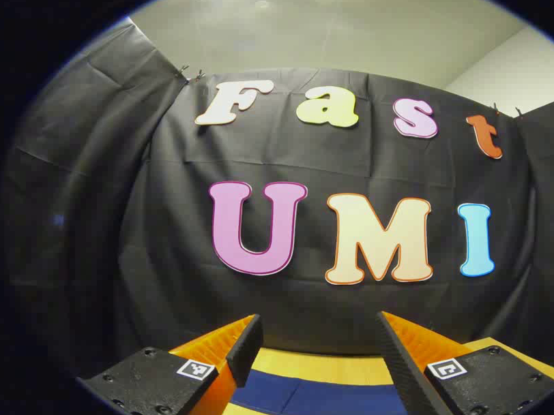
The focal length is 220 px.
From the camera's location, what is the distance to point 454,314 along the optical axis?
1.454ft

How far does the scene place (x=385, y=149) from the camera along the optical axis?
0.641 meters

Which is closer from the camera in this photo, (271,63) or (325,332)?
(325,332)

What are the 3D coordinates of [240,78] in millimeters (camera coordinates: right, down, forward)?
(-204, -682, 845)

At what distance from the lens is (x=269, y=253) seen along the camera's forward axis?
62.0 centimetres

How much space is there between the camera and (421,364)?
4.9 cm

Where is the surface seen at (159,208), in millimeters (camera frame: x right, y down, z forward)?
(-441, -3, 730)

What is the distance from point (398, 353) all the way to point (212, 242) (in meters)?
0.653

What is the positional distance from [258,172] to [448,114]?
2.717ft

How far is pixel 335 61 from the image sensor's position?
1.351 m

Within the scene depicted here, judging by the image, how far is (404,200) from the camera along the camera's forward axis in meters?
0.576

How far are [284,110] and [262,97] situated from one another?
0.404 feet

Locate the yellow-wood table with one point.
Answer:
(325,366)

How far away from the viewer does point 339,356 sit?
54.9 centimetres

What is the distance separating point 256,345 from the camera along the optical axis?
0.105 meters

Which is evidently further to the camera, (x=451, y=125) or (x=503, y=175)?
(x=451, y=125)

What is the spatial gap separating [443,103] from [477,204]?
1.796ft

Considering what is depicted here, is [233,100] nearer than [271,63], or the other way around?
[233,100]
